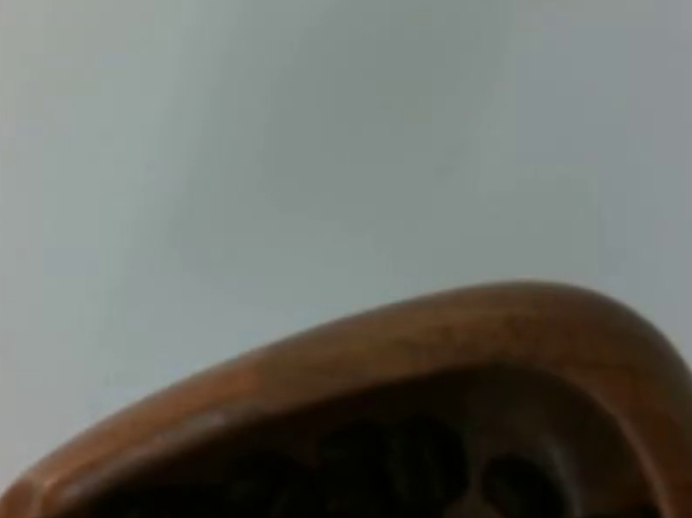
> Which is at a greater distance from the camera, the surface at (x=96, y=58) or the brown wooden cup at pixel (x=346, y=503)?
surface at (x=96, y=58)
> Is the surface at (x=87, y=151) less than 85 cm from the camera? Write 1 for yes and 0 for no.
1
> Using depth, how far is the surface at (x=87, y=151) from the brown wooden cup at pixel (x=346, y=503) in centimetres?
29.4
> Depth estimate for the surface at (x=489, y=80), please. Measure in centimetres.
40.4
> Seen from the camera, which is farther off, the surface at (x=437, y=496) or the surface at (x=172, y=304)?
surface at (x=172, y=304)
> Q: distance between the surface at (x=429, y=42) and the surface at (x=437, y=496) in centimetres?
30.2
> Please determine how far apart the surface at (x=571, y=47) and the surface at (x=96, y=58) are. Measure in centimetres.
17.9
> Does the gap between the lens and the surface at (x=429, y=42) exceed 50 cm? Write 1 for yes and 0 for no.
0
